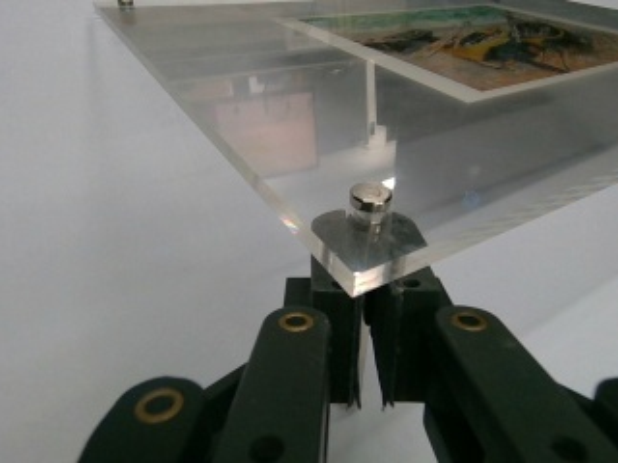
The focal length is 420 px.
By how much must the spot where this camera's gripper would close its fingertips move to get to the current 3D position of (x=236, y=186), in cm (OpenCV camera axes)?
(-4.0, -2.6, 5.7)

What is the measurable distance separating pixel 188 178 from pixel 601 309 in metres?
0.169

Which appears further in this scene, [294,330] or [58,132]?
[58,132]

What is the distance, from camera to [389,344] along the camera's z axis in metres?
0.078

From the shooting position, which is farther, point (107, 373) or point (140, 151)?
point (140, 151)

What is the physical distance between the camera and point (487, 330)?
67 millimetres

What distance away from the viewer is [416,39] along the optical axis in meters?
0.199

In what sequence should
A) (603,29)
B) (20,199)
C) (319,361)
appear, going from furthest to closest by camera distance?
(603,29), (20,199), (319,361)

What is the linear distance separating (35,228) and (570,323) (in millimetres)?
192

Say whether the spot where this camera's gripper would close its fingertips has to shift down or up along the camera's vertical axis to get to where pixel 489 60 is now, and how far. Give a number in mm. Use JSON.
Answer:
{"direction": "up", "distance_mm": 80}

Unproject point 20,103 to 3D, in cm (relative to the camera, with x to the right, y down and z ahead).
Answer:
(-12.4, -5.5, 18.0)

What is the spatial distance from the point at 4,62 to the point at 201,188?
0.121 m

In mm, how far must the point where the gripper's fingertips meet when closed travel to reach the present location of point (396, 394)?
43

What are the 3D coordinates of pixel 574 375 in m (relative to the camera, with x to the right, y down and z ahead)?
(0.087, 0.047, 0.136)

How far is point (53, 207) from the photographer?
0.149 meters

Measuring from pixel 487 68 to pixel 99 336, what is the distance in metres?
0.169

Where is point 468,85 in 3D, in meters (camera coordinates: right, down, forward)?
(0.055, -0.050, 0.144)

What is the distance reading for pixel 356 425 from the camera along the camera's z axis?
116 mm

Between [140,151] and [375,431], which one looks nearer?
[375,431]

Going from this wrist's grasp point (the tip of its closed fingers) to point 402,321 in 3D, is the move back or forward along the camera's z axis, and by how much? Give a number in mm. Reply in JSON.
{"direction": "back", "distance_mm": 39}

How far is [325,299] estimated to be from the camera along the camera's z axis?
8.0 cm

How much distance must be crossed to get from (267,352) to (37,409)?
0.082 meters

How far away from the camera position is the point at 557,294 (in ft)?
0.525

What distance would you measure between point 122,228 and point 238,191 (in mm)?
45

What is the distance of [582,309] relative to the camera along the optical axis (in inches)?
6.18

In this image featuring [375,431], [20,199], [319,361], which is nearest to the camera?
[319,361]

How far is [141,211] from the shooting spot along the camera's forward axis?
0.154 meters
